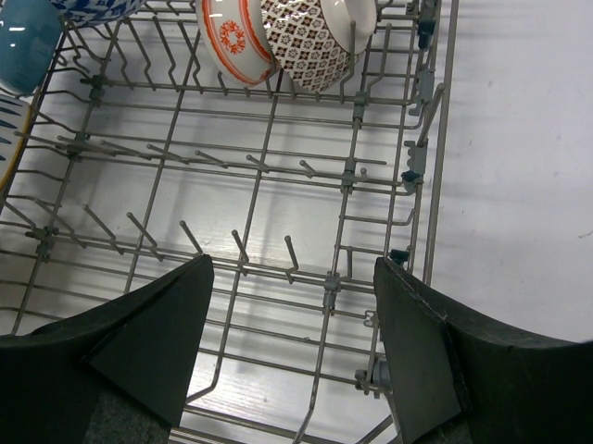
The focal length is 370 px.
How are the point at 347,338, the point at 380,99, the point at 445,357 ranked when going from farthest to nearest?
the point at 380,99 > the point at 347,338 > the point at 445,357

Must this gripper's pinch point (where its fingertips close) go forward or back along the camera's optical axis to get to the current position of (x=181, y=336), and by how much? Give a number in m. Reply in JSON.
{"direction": "back", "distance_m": 0.037}

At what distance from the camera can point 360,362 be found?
0.331 m

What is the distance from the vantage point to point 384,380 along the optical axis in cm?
31.9

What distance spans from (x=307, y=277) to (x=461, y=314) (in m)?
0.279

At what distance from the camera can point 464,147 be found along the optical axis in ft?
1.230

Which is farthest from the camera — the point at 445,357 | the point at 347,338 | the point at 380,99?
the point at 380,99

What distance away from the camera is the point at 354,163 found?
14.24 inches

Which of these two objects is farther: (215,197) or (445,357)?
(215,197)

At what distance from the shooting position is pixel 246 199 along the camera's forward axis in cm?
38.3

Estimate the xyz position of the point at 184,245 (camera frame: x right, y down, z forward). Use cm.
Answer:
(-12.4, 2.8, 37.9)

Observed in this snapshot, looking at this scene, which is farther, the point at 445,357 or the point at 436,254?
the point at 436,254

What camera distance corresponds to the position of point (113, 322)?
80 millimetres

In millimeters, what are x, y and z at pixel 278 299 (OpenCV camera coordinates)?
(-24, 77, 352)

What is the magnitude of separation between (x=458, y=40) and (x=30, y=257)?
0.526 metres

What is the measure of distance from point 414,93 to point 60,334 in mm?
366

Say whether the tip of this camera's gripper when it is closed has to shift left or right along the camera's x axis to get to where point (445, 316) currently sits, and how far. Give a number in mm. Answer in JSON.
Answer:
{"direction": "right", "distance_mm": 38}

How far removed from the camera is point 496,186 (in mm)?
360

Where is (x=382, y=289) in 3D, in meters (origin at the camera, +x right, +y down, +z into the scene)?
(0.028, 0.025, 0.131)

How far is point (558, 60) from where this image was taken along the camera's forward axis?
38.6cm

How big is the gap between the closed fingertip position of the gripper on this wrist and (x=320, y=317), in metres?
0.211

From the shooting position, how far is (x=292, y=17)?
11.58 inches

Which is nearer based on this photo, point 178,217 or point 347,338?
point 347,338

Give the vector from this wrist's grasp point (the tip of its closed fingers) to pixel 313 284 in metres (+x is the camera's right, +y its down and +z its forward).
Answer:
(0.015, 0.044, 0.197)

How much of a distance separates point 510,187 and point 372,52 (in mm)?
202

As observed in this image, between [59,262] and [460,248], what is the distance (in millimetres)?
411

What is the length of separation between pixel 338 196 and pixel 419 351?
0.288 meters
